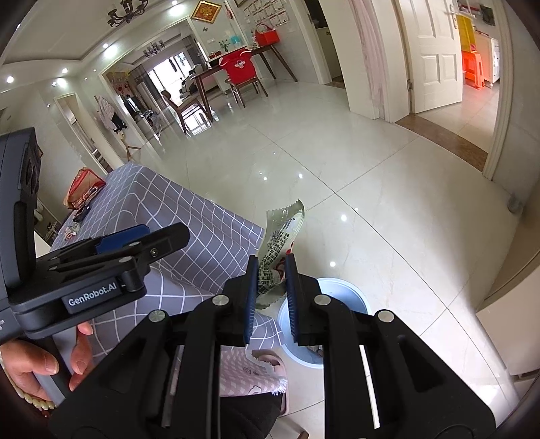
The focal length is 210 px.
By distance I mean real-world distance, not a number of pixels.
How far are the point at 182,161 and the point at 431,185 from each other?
229.6 cm

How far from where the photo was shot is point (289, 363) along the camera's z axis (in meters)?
0.609

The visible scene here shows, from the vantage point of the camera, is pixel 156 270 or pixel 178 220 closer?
pixel 156 270

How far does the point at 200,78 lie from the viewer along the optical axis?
2.384 meters

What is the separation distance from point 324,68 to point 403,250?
2.446m

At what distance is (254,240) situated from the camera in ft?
1.963

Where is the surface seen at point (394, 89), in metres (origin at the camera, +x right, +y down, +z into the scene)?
(0.884, -0.850, 1.127)

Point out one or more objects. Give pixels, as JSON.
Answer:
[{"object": "bin", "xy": [341, 297]}, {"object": "clear printed wrapper", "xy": [280, 243]}]

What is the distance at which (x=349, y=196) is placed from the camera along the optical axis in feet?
3.359

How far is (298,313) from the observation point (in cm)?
7.4

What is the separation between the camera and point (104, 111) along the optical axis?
9.070 feet

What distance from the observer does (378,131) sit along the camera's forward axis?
1290 millimetres

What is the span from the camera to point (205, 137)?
237.0 cm

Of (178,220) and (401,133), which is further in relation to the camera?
(401,133)

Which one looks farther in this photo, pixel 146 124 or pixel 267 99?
pixel 146 124

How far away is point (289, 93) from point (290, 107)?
542 mm

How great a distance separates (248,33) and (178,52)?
2.038 meters

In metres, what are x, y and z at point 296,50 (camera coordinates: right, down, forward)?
(0.330, -2.120, 2.202)
